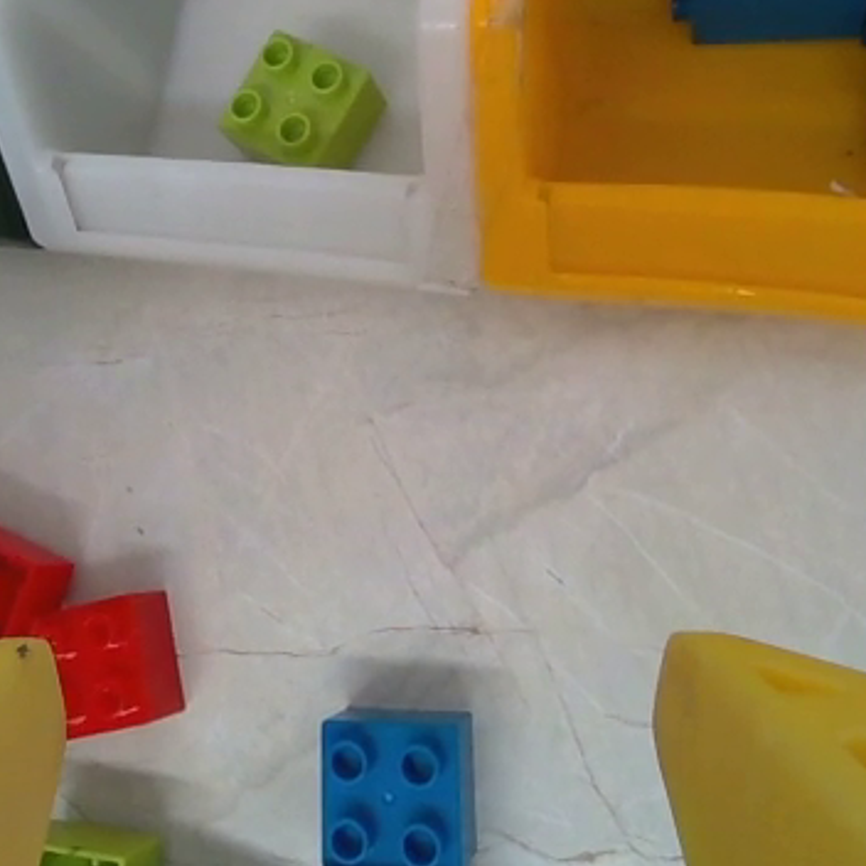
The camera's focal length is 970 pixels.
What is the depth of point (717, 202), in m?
0.192
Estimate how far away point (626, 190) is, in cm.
19.9
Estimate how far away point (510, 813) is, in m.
0.222
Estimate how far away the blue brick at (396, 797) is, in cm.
21.6
